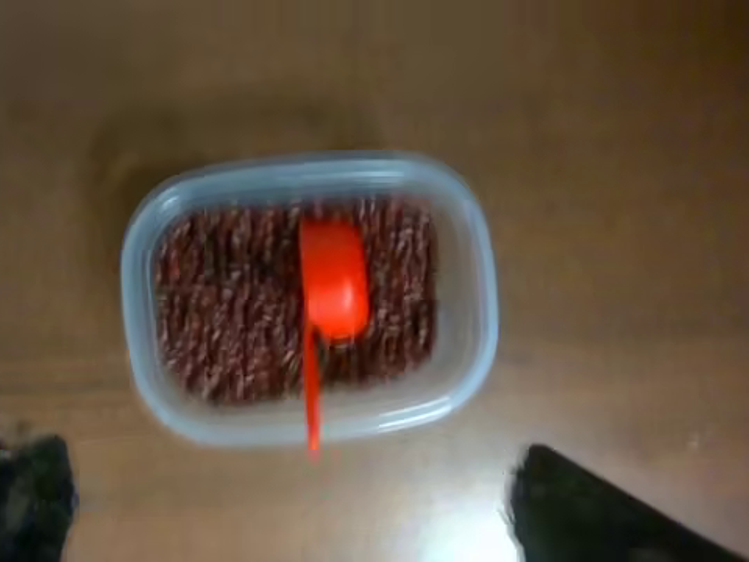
[request] What lateral correction lines the TCP up with the orange-red scoop at (330, 297)? Roughly is fine.
[reply] right 13 millimeters
[request] How far must you still advance to be level with the orange-red scoop at (330, 297)? Roughly is fine.
[reply] around 131 millimeters
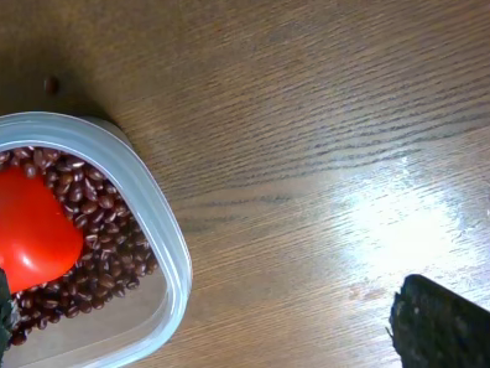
[request] What lateral correction lines the TCP up with the tub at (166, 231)? Roughly is fine.
[reply] left 16 millimeters
[request] How far must you still advance to be level with the beans? Roughly is fine.
[reply] around 82 millimeters
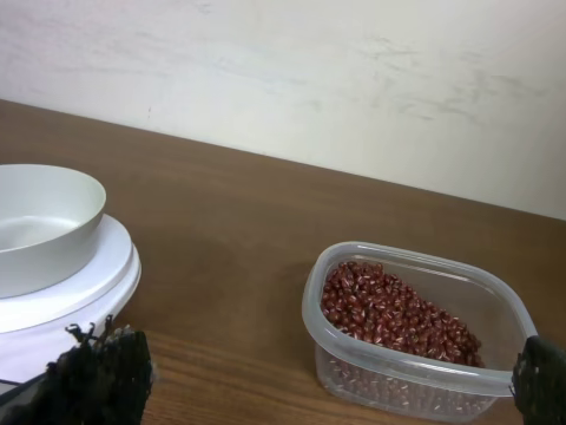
[request] What lateral correction lines the TCP up with the empty white bowl at (24, 224)? Roughly is fine.
[reply] left 256 millimeters
[request] How far must you still advance to be level with the empty white bowl at (24, 224)? Roughly is fine.
[reply] around 201 millimeters
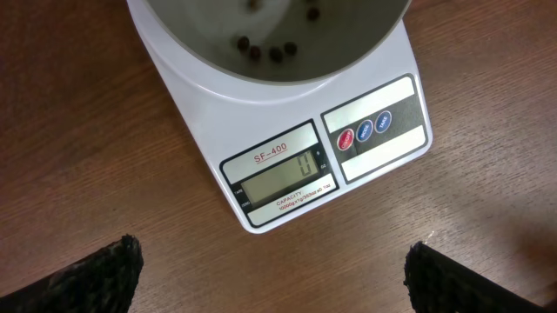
[request] What lateral correction lines the TCP up with the scale at (287, 165)? Roughly is fine.
[reply] right 6 millimeters
[request] How far must you still advance to be level with the scale at (287, 165)? Roughly is fine.
[reply] around 99 millimeters
